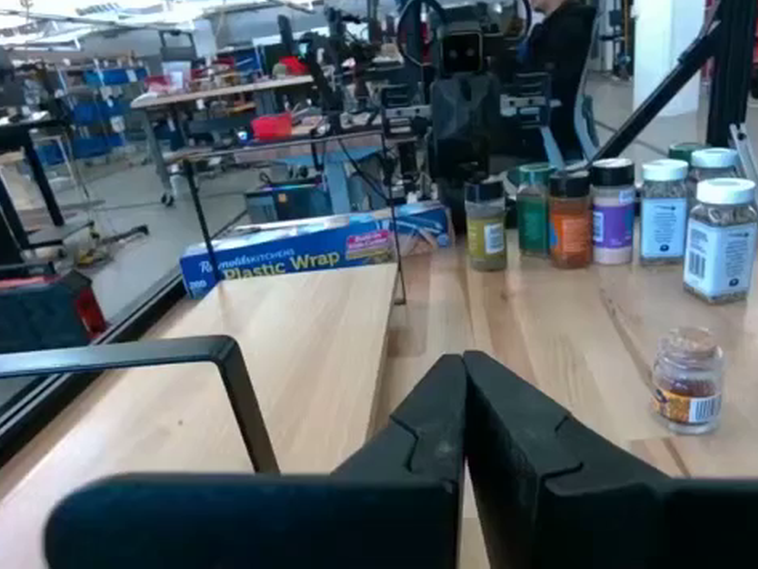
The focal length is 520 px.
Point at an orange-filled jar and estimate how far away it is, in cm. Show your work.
Position in the image: (568, 183)
Edge pixels: (569, 170), (572, 268)
Size in pixels = √((572 - 569)² + (268 - 170)²) = 98 px
Real size ≈ 10.9 cm
Distance from the camera = focal length · real size / size in pixels = 520 · 10.9 / 98 = 57.8 cm
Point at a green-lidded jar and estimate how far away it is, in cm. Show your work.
Position in the image: (532, 191)
Edge pixels: (530, 255), (535, 163)
Size in pixels = √((535 - 530)² + (255 - 163)²) = 92 px
Real size ≈ 11.0 cm
Distance from the camera = focal length · real size / size in pixels = 520 · 11.0 / 92 = 62.2 cm
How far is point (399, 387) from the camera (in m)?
0.421
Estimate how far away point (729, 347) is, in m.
0.411
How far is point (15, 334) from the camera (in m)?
2.154
